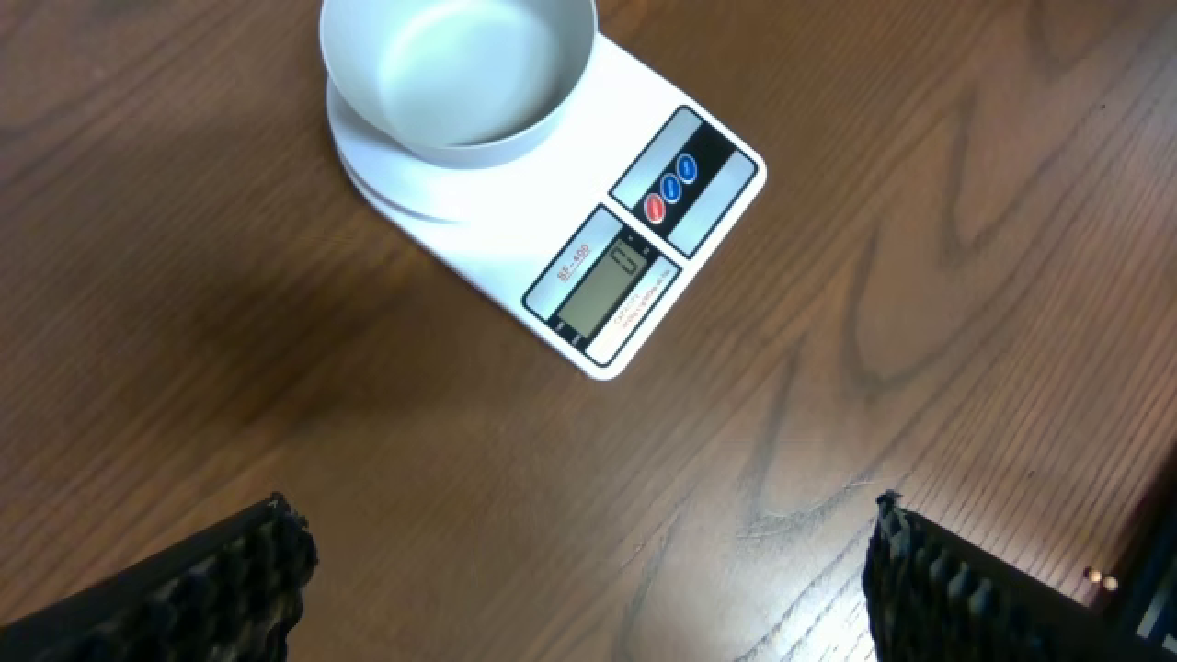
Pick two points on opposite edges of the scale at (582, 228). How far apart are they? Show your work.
True size ≈ 15.0 cm
Edge pixels: (447, 263), (615, 47)
Size in the image = sqrt((615 - 447)^2 + (263 - 47)^2) = 274 px
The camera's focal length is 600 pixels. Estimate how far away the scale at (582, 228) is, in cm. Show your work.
Distance from the camera = focal length * true size / size in the image = 600 * 15.0 / 274 = 32.8 cm
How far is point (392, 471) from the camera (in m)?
0.302
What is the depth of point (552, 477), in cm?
30.6
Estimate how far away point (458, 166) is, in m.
0.275
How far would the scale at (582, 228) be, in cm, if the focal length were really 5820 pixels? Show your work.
Distance from the camera = focal length * true size / size in the image = 5820 * 15.0 / 274 = 318.6 cm
